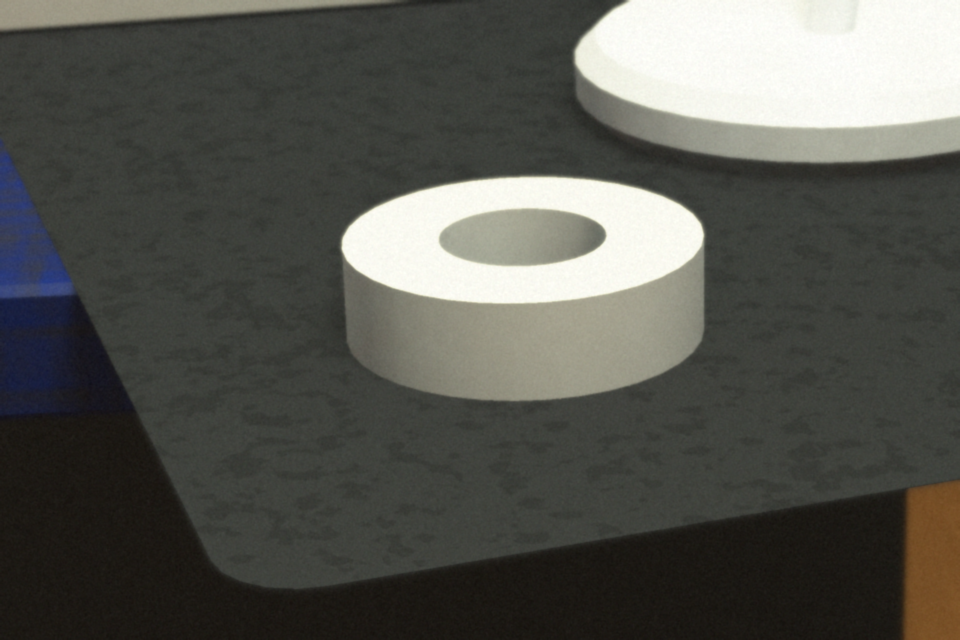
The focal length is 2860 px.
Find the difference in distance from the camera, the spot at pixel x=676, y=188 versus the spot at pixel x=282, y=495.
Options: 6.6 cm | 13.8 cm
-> 13.8 cm
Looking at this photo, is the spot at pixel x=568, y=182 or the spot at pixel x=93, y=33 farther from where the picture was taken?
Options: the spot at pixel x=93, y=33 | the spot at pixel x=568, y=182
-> the spot at pixel x=93, y=33
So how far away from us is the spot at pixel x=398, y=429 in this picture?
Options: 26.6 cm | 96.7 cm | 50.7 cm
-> 50.7 cm
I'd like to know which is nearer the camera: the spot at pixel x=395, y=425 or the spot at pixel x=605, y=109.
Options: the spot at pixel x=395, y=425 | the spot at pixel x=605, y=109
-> the spot at pixel x=395, y=425
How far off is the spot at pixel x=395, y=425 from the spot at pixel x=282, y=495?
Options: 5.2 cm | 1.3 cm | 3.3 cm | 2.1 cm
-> 3.3 cm
